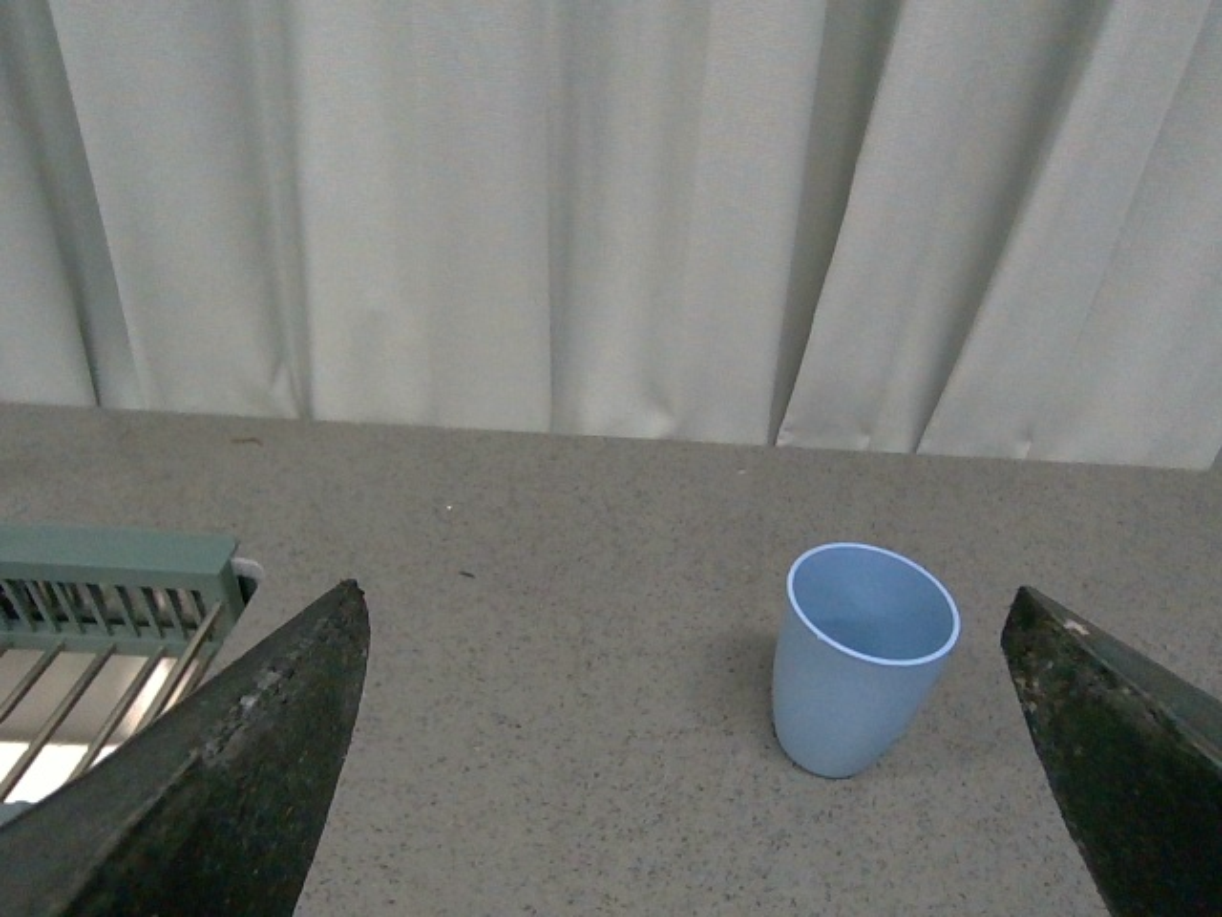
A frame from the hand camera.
The width of the blue cup is 7.1 cm.
The longest visible dimension of the blue cup is 11.6 cm.
Measured in 3D, the distance from the blue cup seen at (829, 648) to the pale green slatted rack seen at (104, 593) is 46.8 cm.
Measured from the camera, the pale green slatted rack is 50.6 cm away.
